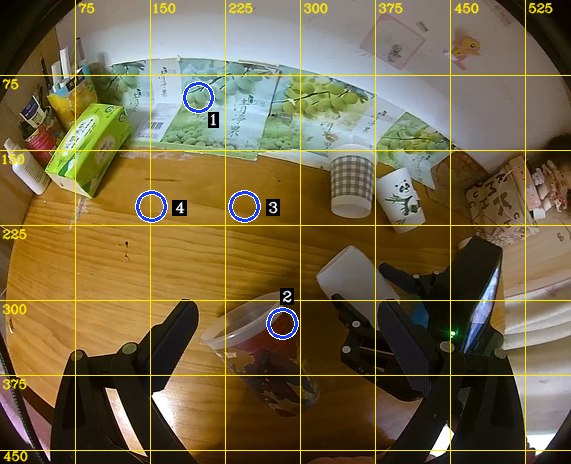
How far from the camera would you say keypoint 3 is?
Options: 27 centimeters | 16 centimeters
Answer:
27 centimeters
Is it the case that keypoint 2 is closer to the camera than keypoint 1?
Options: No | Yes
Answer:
Yes
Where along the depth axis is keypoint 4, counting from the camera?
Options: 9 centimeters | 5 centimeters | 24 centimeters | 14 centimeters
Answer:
24 centimeters
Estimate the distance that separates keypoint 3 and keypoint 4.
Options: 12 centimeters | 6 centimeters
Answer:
12 centimeters
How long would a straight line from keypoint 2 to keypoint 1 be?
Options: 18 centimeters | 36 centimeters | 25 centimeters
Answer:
36 centimeters
